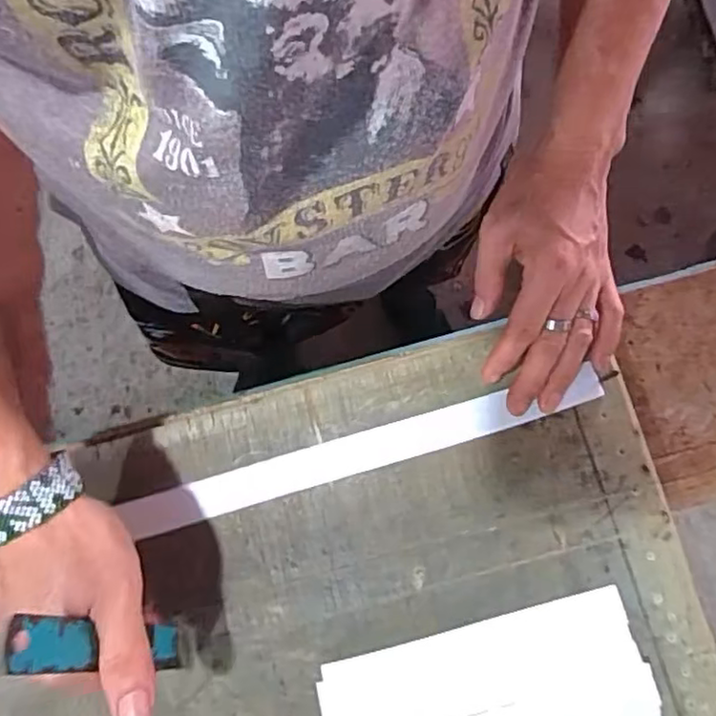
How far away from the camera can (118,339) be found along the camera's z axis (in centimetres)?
131.0

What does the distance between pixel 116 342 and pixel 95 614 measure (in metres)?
1.06

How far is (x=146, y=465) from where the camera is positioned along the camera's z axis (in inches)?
17.46

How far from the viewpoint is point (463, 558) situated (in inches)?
16.68

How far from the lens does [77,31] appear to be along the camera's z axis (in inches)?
8.33

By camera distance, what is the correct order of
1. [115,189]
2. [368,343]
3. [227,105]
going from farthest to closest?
[368,343], [115,189], [227,105]

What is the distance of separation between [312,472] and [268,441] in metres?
0.04

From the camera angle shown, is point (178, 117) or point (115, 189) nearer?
point (178, 117)

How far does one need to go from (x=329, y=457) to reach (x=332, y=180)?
0.22 metres

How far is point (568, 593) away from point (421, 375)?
0.17 metres

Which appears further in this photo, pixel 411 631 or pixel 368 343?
pixel 368 343

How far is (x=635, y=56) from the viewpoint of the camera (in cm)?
37.8

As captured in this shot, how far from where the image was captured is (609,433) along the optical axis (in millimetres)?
430

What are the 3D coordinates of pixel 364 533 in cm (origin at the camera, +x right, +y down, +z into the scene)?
(0.4, 11.3, 42.8)

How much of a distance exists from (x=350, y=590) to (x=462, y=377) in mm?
157

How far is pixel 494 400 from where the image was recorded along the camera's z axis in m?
0.43

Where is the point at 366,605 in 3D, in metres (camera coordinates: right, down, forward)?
(0.006, 0.158, 0.424)

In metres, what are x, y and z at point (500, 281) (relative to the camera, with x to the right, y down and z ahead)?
(0.098, -0.053, 0.436)

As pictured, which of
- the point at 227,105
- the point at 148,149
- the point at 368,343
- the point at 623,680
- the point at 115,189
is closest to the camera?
the point at 227,105

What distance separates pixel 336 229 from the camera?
30.3 centimetres

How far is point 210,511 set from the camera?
43.7 centimetres

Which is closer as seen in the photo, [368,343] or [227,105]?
[227,105]

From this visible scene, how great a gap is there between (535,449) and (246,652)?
0.744 feet
